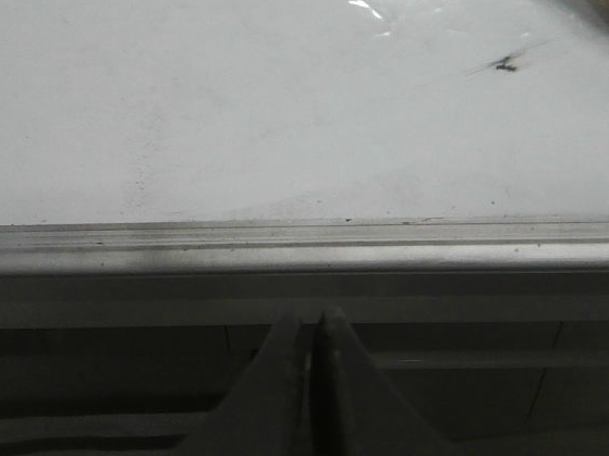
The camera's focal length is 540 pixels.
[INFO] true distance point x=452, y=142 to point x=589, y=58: 6.2 centimetres
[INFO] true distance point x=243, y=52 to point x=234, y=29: 1.0 centimetres
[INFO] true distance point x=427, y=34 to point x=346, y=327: 14.8 centimetres
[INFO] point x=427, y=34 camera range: 20.8 centimetres
